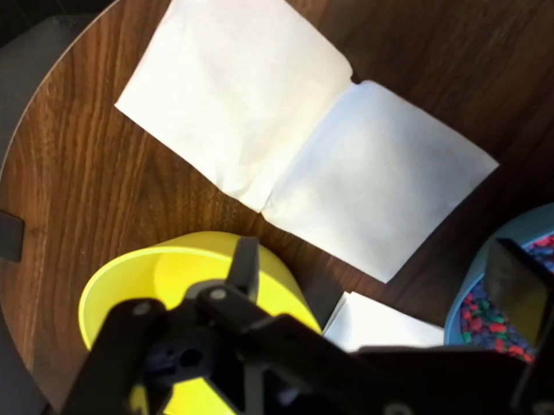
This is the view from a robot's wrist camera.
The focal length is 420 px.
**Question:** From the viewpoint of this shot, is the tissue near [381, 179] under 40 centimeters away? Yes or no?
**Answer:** yes

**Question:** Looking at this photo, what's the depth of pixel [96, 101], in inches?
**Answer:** approx. 11.2 inches

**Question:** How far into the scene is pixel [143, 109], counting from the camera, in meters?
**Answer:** approx. 0.282 meters

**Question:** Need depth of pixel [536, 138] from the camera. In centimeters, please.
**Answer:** approx. 24.8 centimeters

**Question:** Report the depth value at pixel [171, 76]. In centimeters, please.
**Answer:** approx. 26.7 centimeters

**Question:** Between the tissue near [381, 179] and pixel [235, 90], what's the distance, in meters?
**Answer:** approx. 0.110 meters

